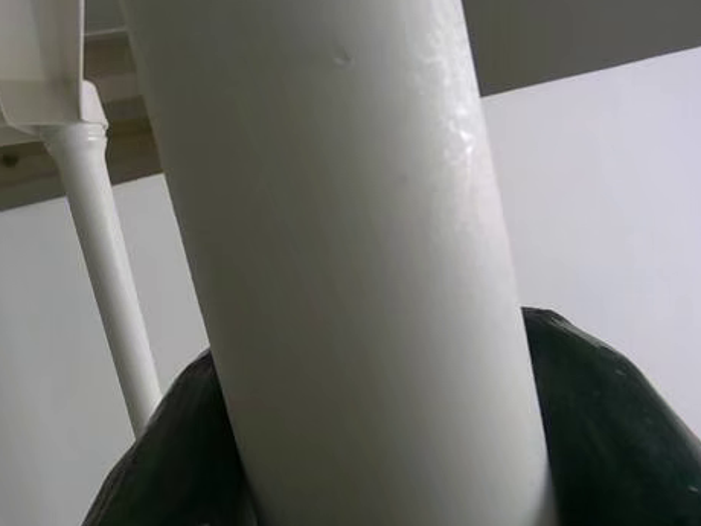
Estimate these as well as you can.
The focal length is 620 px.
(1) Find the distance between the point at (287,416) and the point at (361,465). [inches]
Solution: about 0.4 in
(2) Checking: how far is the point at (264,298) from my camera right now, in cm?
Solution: about 6.0 cm
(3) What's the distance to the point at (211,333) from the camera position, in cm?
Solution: about 6.6 cm
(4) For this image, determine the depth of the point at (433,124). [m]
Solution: about 0.059 m
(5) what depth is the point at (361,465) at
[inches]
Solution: about 2.3 in
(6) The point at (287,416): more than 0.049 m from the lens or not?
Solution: yes
